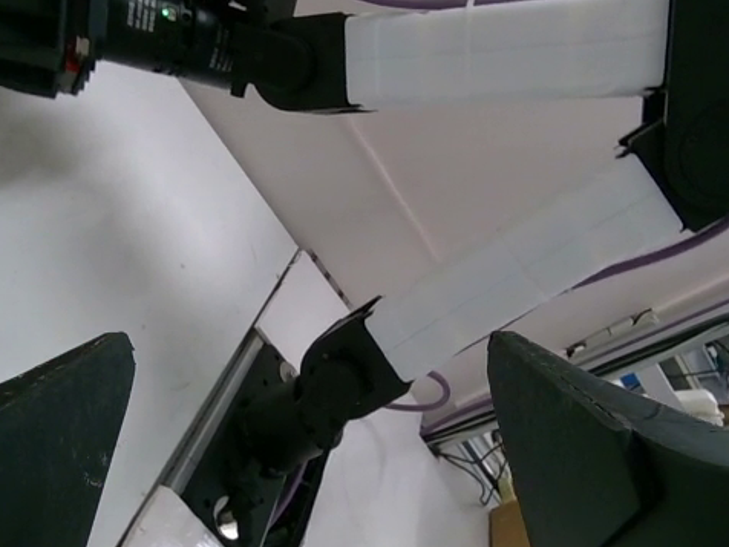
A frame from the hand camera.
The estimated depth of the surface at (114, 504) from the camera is 33.8 cm.
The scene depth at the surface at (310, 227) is 73.3 cm.
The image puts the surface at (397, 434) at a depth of 71.5 cm.
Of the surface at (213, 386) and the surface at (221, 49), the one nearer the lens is the surface at (221, 49).
